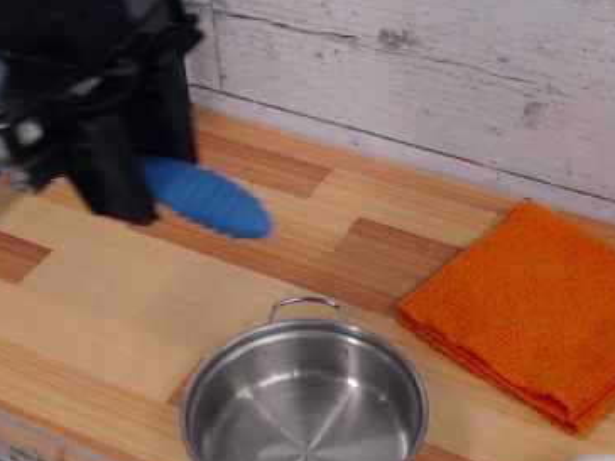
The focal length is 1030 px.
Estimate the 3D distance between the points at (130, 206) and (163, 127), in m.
0.035
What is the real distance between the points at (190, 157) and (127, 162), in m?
0.036
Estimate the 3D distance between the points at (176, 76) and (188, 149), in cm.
2.9
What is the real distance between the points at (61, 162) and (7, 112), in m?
0.026
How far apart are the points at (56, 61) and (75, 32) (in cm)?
1.7
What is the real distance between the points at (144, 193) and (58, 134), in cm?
3.9
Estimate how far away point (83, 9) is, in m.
0.328
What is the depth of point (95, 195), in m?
0.380
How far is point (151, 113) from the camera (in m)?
0.382
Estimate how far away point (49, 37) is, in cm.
33.3
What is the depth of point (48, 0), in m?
0.321
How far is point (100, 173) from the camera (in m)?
0.353
